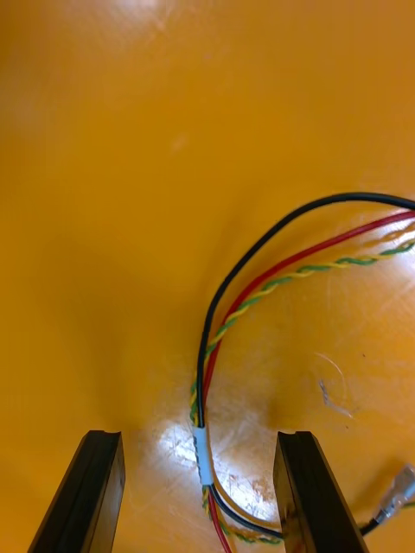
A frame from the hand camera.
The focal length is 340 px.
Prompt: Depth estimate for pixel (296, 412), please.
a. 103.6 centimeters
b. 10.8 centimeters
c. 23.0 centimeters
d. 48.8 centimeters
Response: b

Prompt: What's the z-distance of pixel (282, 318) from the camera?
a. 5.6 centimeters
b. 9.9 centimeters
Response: b

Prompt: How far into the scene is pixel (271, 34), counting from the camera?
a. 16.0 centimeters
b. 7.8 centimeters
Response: b

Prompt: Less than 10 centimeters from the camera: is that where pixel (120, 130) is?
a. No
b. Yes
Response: b

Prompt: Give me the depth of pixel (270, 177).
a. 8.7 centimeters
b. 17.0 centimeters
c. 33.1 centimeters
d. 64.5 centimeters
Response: a

